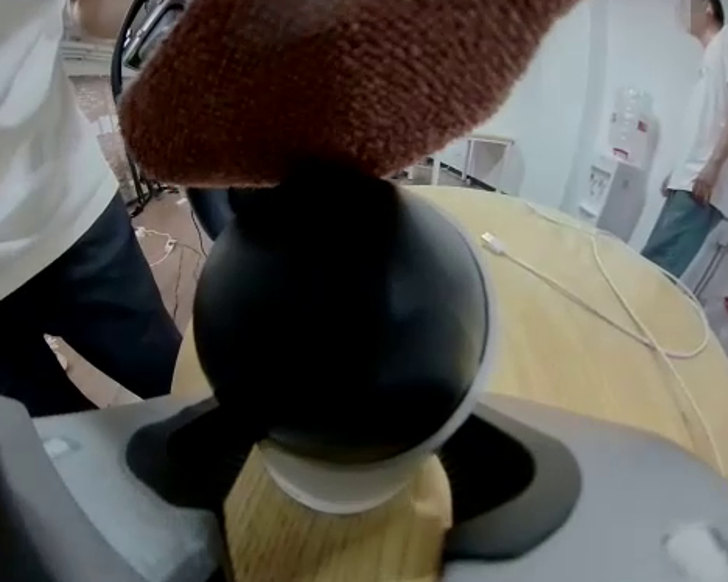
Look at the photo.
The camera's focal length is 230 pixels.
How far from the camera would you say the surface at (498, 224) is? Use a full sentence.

The surface at (498, 224) lies at roughly 28 cm from the camera.

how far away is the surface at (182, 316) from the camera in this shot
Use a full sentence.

Looking through the camera, the surface at (182, 316) is about 117 cm away.

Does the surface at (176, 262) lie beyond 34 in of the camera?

yep

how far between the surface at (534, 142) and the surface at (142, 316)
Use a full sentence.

Going straight from the surface at (534, 142) to the surface at (142, 316) covers 243 cm.

